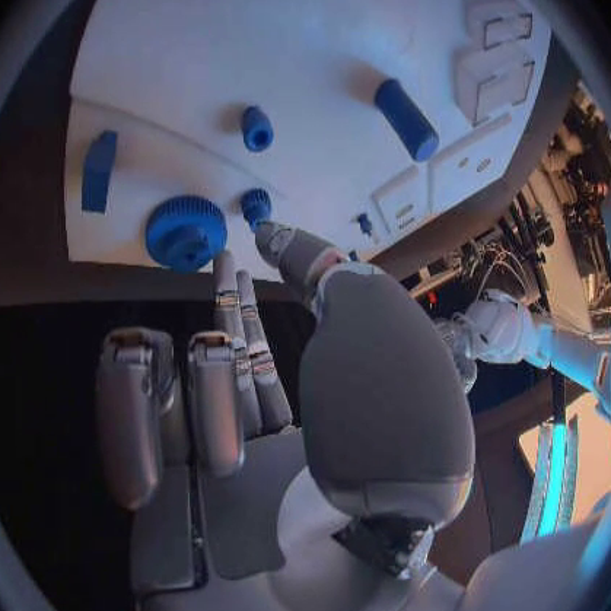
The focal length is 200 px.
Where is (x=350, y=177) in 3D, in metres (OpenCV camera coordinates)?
(0.038, -0.086, 0.150)

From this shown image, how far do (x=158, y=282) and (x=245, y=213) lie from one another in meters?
0.14

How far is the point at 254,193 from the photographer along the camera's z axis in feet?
0.42

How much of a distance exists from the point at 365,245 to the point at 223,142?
24.9 cm

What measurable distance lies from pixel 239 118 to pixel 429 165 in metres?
0.18

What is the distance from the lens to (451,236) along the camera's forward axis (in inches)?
16.45

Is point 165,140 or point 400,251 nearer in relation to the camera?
point 165,140

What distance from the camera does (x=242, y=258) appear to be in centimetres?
20.4

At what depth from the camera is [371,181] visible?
6.45 inches

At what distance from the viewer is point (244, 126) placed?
0.234 feet

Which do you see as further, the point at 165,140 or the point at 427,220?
the point at 427,220

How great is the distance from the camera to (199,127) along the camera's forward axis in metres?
0.07

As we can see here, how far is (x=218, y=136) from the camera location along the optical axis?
3.10 inches

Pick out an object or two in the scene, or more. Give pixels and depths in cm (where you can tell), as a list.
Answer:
- board (242,43)
- gear (184,232): 11.1 cm

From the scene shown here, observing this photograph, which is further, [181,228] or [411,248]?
[411,248]

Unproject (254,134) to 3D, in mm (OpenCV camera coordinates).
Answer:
(-21, -60, 73)

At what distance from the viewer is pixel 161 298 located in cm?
20.1
